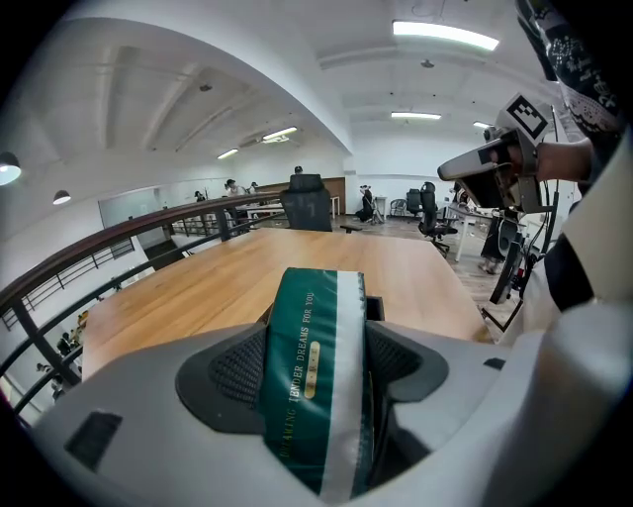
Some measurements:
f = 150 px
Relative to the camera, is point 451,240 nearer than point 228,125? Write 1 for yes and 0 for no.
1
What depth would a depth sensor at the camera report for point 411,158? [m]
3.66 m
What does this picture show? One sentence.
A fisheye view from a gripper holding a green and white packet in front of a wooden table, in a large white room with office chairs and a railing.
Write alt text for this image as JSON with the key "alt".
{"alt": "Gripper holding a green and white packet by a wooden table in a bright, white-walled room"}
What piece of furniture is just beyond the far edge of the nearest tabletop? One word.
Chair
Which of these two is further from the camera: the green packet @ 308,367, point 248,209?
point 248,209
